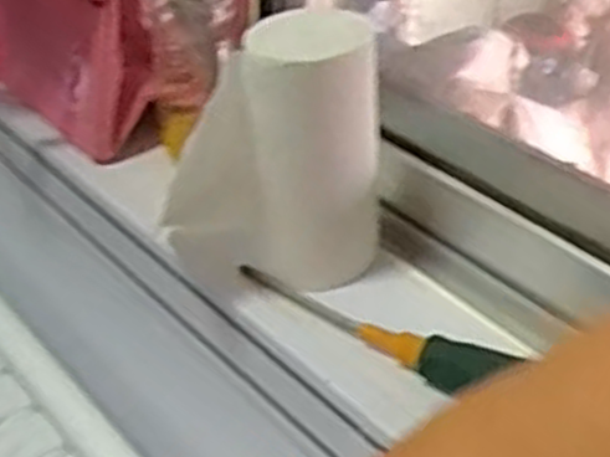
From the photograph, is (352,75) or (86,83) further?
(86,83)

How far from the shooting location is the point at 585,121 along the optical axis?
186.4cm

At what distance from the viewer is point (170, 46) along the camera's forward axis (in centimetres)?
70.9

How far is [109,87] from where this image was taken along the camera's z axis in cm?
73.0

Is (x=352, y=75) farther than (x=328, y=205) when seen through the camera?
No

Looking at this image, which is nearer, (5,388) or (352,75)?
(352,75)

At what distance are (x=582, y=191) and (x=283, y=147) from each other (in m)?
0.20

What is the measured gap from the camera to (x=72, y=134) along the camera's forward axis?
756mm

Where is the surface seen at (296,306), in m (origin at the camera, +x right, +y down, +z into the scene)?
(-0.005, 0.045, 0.584)

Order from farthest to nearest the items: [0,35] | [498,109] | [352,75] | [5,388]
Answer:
[498,109] → [5,388] → [0,35] → [352,75]

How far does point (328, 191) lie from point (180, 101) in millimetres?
176

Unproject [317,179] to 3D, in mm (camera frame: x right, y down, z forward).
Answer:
(7, -28, 570)

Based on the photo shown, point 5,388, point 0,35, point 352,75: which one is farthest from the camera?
point 5,388

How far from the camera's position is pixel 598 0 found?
6.042ft

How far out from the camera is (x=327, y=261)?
24.57 inches

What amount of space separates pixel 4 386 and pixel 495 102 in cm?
97.8

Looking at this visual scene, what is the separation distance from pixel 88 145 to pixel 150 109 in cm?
5.3

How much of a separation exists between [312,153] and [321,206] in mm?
47

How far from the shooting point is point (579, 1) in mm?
1837

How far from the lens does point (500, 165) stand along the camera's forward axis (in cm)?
62.7

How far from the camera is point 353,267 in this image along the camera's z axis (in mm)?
630

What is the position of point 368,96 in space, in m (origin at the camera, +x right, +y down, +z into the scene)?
(0.036, -0.074, 0.557)

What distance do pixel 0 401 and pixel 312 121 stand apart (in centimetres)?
49.5
